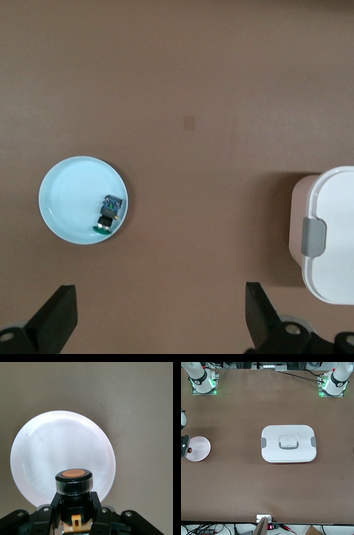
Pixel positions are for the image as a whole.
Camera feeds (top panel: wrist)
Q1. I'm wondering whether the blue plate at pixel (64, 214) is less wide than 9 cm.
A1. No.

